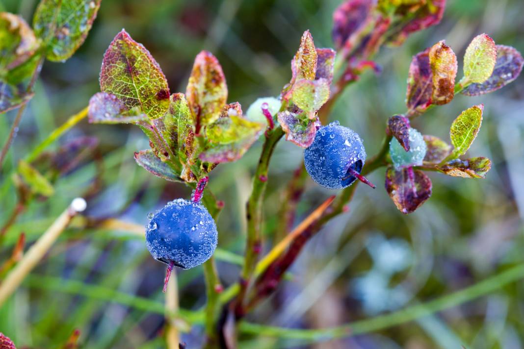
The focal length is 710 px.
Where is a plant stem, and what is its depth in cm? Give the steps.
Pixel: (256, 214)
Edge pixels: (237, 314), (274, 129)
Apparent size = √((274 - 237)² + (314 - 129)²) = 189 px
Real size ≈ 2.4 cm
Distance from the camera = focal length × real size / apparent size = 710 × 2.4 / 189 = 9.0 cm
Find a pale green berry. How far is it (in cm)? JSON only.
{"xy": [410, 154], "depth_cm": 8.3}
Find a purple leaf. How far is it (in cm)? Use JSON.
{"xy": [407, 188], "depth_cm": 8.4}
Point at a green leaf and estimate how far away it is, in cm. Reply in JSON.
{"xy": [135, 76], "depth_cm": 7.8}
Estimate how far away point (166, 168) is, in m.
0.080
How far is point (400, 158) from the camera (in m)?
0.084
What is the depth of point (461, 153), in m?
0.080
